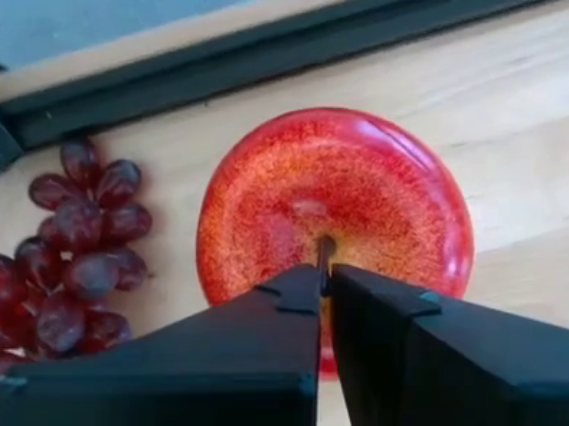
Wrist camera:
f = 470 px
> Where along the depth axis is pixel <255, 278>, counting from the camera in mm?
121 millimetres
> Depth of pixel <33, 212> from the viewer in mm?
202 millimetres
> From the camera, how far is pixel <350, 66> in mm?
209 millimetres
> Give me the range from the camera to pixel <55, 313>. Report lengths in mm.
159 millimetres
